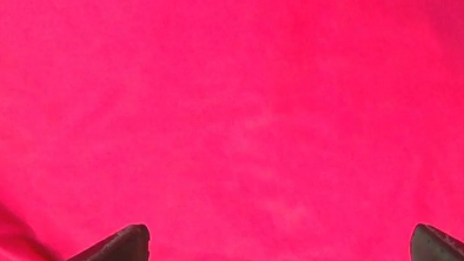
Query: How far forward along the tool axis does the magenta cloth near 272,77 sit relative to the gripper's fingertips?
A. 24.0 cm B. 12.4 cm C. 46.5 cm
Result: B
